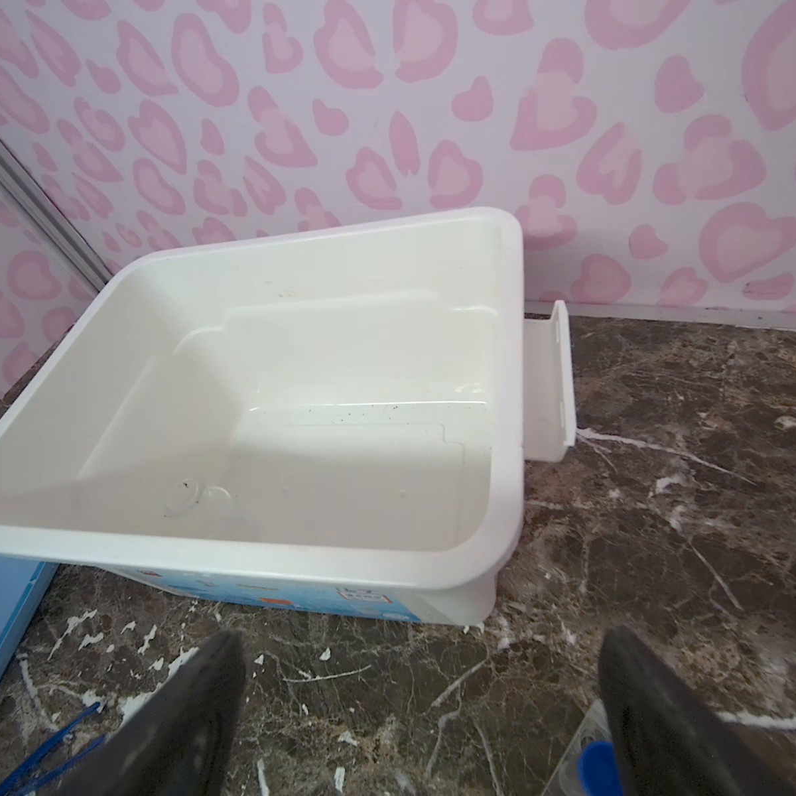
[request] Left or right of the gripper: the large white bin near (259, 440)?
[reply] left
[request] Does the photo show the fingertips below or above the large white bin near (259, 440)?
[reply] below
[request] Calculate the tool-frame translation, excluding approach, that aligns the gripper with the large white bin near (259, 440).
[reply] left 155 millimetres, down 151 millimetres
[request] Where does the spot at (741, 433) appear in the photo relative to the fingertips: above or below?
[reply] above
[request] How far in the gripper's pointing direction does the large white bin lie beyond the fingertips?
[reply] 327 millimetres
